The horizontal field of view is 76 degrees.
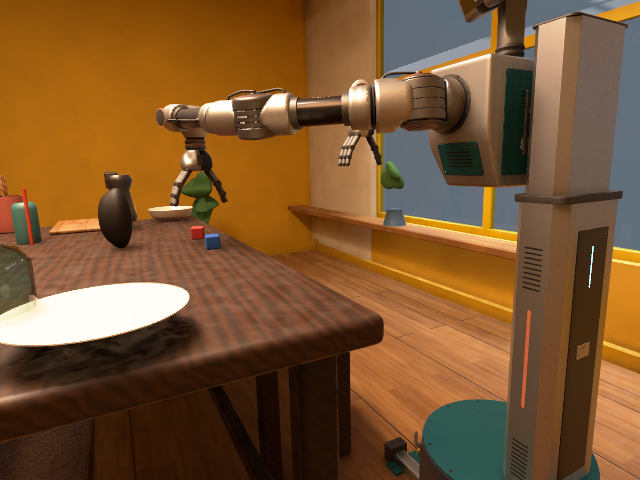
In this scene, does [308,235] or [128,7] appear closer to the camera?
[128,7]

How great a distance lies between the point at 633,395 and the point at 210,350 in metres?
2.009

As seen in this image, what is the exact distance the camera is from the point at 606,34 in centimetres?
81.3

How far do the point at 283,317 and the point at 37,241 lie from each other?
113.4 centimetres

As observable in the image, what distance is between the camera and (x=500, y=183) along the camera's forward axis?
90.1 cm

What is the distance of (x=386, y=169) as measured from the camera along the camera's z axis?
313.8 centimetres

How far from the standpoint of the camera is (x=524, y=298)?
2.958 feet

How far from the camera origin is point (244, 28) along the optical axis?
4383 millimetres

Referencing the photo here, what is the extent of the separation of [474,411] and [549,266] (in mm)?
640

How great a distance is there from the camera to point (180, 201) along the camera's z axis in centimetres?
435.0

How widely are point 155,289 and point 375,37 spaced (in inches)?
142.39

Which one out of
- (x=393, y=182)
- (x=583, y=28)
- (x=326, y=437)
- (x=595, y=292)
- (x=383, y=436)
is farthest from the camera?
(x=393, y=182)

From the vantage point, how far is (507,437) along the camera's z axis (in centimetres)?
98.2

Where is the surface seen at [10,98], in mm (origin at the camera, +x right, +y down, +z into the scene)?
(-2681, -1226, 3581)

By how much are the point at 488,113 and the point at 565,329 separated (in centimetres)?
48.0

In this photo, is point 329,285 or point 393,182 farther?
point 329,285

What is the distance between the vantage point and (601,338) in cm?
94.9

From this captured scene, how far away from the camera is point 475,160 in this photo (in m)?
0.916

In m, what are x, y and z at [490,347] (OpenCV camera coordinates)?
(0.934, 0.589, 2.265)

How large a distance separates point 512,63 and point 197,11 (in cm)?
414.5

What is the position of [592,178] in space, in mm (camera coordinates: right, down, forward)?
(569, -128, 863)

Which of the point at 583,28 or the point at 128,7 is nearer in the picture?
the point at 583,28

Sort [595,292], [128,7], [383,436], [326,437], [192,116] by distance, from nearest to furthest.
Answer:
[326,437], [595,292], [192,116], [383,436], [128,7]
